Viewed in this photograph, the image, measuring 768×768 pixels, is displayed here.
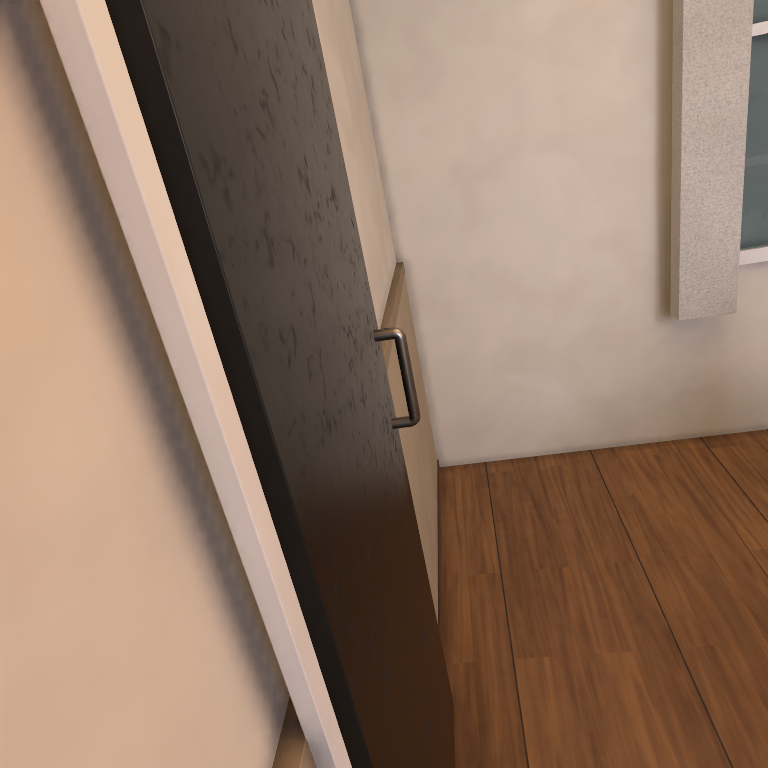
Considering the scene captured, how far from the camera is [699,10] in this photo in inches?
81.38

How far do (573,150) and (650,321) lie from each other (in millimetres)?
837

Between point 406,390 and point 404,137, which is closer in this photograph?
point 406,390

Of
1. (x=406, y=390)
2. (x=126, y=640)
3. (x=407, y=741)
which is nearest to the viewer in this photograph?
(x=126, y=640)

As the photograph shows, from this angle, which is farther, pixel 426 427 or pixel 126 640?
pixel 426 427

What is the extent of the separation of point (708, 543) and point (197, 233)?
7.791 ft

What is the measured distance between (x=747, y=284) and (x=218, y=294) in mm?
2712

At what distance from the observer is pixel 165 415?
519mm

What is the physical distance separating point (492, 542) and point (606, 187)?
5.075ft

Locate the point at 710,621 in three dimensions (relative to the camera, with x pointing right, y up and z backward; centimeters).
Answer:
(107.3, -78.1, -196.9)

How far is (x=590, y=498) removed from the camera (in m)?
2.652

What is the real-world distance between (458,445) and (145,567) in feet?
8.686

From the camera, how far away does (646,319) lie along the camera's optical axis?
2.691m

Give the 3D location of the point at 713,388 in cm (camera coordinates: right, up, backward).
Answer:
(154.3, -2.1, -280.5)

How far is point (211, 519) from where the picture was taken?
57.7 centimetres

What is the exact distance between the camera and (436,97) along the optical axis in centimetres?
237.9

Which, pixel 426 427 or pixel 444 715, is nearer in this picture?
pixel 444 715

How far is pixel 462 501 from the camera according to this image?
9.204 ft

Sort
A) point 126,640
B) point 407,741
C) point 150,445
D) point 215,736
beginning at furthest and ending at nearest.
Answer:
point 407,741 → point 215,736 → point 150,445 → point 126,640

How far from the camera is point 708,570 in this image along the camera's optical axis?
7.096 feet

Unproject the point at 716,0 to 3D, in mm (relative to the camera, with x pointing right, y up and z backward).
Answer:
(1139, 1314, -2051)

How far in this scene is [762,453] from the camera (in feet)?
8.902

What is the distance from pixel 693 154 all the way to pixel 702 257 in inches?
15.96
